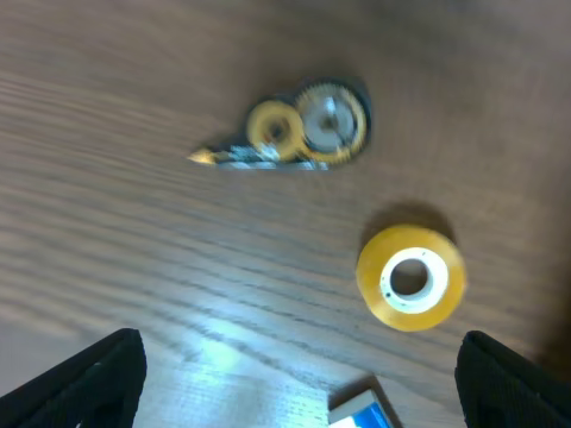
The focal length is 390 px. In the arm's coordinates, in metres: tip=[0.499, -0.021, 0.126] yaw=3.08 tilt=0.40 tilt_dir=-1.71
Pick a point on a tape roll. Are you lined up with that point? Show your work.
Tape roll: at (412, 313)
Where the gripper would land: (288, 259)
Offset right in the image ~ 0.066 m
Offset up in the image ~ -0.025 m
Image right, in the arm's axes = (cos(yaw), sin(yaw)) = (cos(3.08), sin(3.08)) = (-0.998, 0.062)
Image up, in the arm's axes = (-sin(yaw), cos(yaw)) = (-0.062, -0.998)
Move = offset right * image right + offset up * image up = 0.066 * (-0.998, 0.062) + (-0.025) * (-0.062, -0.998) = (-0.064, 0.029) m
Target = tip + move = (0.499, -0.021) + (-0.064, 0.029) = (0.435, 0.008) m
Distance to move = sqrt((-0.064)**2 + 0.029**2) = 0.070 m
Lined up (within 0.02 m)? 0.070 >= 0.02, so no
